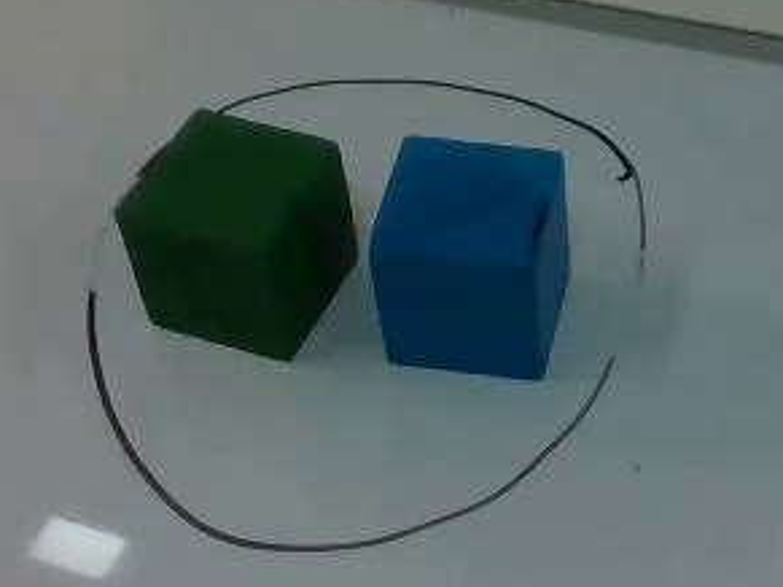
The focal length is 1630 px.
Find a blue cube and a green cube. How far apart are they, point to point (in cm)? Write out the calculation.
Blue cube: at (469, 238), depth: about 46.0 cm
Green cube: at (235, 219), depth: about 46.8 cm
Gap in the image plane: about 6.7 cm
Depth gap = 46.8 - 46.0 = 0.8 cm
Total distance = sqrt(gap in the image plane^2 + depth gap^2) = sqrt(6.7^2 + 0.8^2) = 6.7 cm
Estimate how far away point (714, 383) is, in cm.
49.0
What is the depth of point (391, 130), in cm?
57.0
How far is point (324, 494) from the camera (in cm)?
46.5
